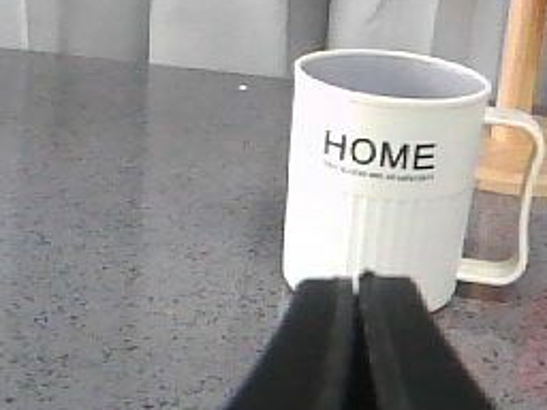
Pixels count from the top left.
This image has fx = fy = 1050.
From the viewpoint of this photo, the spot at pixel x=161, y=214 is 525 millimeters away.
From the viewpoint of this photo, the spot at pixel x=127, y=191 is 551 millimeters away.
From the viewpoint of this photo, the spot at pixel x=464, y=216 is 438 millimeters away.
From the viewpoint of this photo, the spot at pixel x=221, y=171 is 587 millimeters away.
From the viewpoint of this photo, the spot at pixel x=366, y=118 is 400 millimeters away.
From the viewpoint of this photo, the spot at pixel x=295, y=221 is 440 millimeters away.
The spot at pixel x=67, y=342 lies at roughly 408 millimeters from the camera.
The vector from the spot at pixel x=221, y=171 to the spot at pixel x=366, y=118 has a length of 198 millimeters.
